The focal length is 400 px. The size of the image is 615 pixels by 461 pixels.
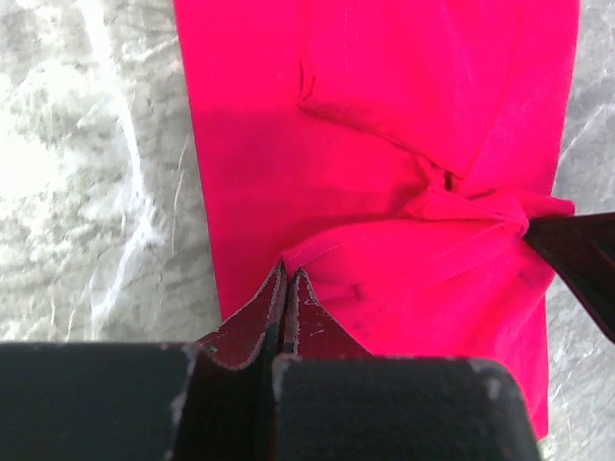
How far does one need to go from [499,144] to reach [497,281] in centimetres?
7.9

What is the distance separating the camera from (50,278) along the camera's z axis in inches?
5.75

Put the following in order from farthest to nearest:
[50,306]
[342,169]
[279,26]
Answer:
[342,169] > [279,26] > [50,306]

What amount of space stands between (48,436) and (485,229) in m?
0.21

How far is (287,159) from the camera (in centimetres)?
18.0

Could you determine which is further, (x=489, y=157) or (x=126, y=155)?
(x=489, y=157)

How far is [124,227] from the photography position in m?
0.15

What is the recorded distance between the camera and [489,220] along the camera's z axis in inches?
8.27

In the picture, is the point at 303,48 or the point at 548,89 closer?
the point at 303,48

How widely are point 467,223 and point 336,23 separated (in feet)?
0.39

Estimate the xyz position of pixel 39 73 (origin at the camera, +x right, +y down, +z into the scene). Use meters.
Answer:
(-0.093, -0.054, 0.136)

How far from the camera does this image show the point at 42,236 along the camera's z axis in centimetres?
14.3

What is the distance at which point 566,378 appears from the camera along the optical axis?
322mm

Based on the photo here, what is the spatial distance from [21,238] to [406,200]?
0.17 meters

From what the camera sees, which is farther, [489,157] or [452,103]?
[489,157]

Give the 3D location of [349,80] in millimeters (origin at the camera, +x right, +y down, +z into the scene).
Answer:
(19, -67, 178)

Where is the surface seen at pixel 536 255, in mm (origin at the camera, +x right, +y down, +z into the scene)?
(137, 15, 236)

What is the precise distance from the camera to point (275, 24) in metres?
0.17

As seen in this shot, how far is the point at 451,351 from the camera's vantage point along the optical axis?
22.4cm

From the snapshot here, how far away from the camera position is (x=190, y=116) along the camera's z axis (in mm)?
161

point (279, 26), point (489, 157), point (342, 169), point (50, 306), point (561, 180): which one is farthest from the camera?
point (561, 180)

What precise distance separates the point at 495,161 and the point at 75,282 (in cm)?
21.6

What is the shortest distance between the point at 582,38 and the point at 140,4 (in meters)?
0.28
